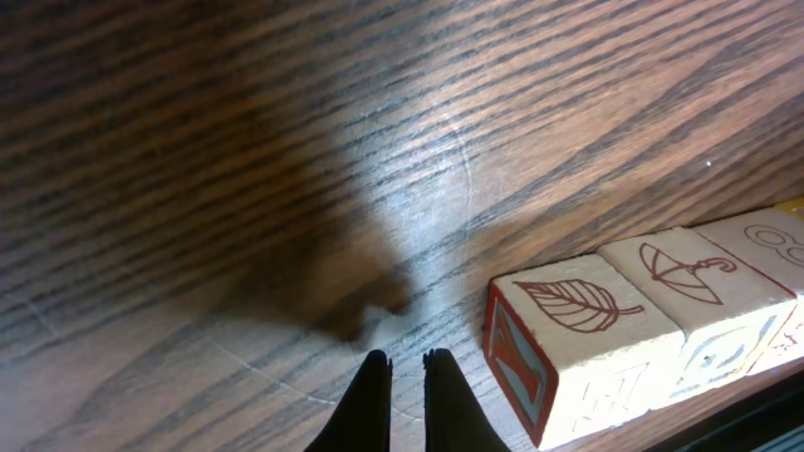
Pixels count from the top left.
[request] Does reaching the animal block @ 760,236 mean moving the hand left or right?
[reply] right
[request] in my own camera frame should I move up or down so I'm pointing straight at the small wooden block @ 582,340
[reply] up
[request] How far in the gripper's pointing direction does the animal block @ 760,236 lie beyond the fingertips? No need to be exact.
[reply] 25 mm
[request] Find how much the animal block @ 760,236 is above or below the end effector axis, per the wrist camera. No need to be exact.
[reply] up: 23 mm
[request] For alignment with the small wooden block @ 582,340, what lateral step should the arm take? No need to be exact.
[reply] right: 37 mm
